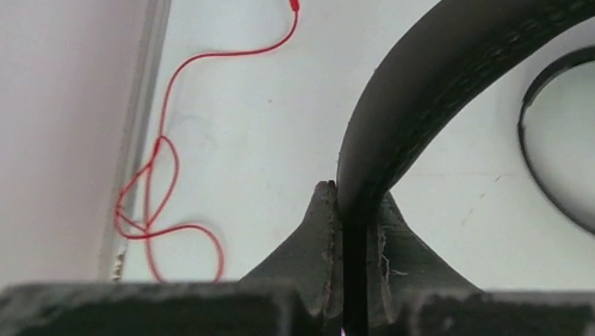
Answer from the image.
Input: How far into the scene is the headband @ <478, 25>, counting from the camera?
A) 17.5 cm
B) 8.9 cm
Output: B
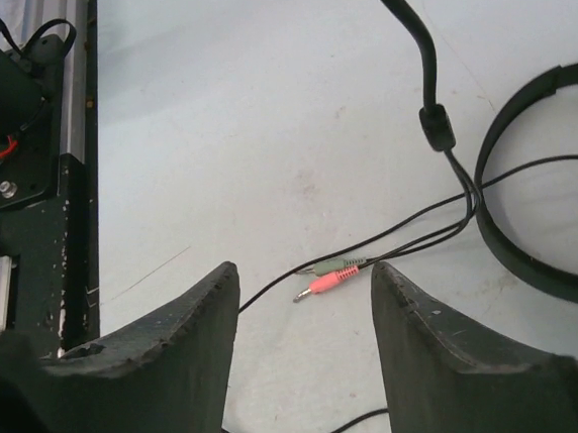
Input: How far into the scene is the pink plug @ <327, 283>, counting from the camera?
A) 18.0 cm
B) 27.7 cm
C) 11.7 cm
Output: B
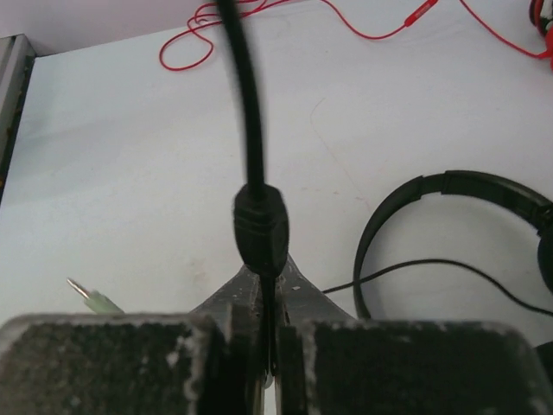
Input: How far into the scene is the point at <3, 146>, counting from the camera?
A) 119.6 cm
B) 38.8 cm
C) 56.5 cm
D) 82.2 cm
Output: B
